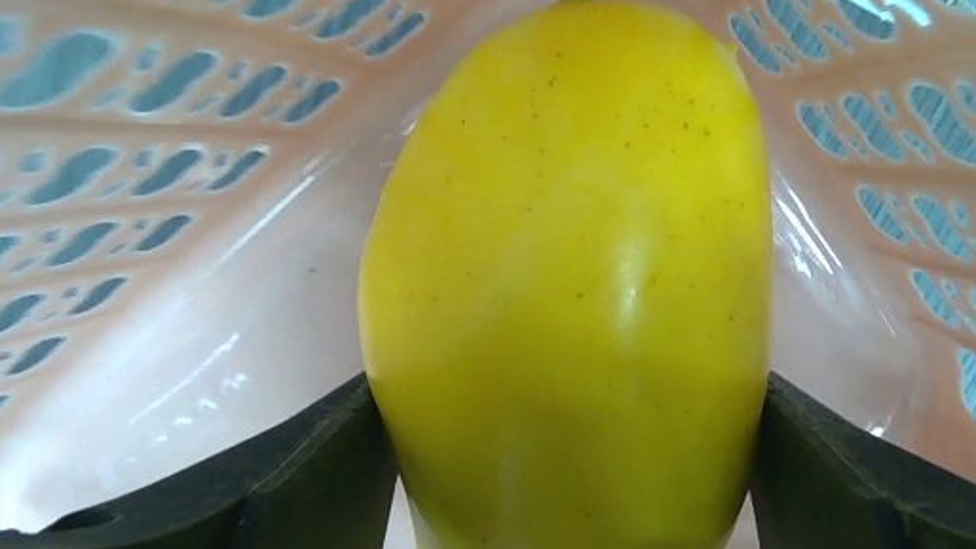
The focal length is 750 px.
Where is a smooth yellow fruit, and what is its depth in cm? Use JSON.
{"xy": [576, 308], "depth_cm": 10.6}
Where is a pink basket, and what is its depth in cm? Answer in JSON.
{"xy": [177, 211], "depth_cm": 16.0}
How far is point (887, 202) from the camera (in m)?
0.15
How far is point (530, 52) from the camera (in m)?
0.11
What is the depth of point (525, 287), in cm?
10.6
